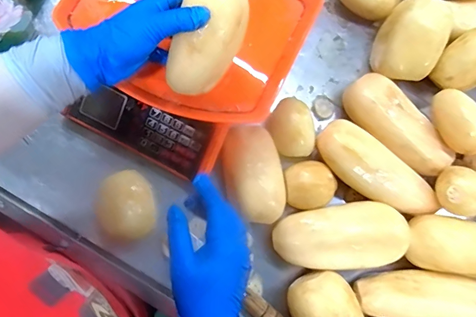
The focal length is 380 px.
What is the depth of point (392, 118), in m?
0.509
